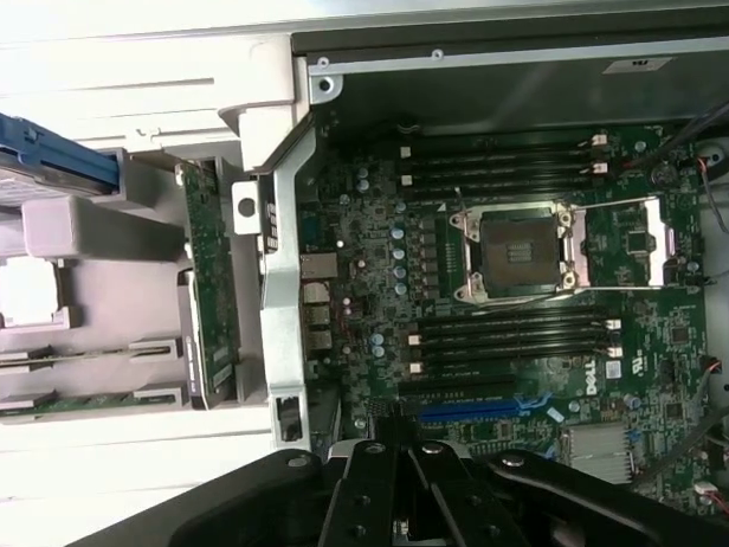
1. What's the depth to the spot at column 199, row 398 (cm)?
29.7 centimetres
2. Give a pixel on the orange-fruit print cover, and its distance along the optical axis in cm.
not in this picture
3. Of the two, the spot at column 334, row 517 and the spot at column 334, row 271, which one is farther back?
the spot at column 334, row 271
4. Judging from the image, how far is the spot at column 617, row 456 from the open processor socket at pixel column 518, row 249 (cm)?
17.6 centimetres
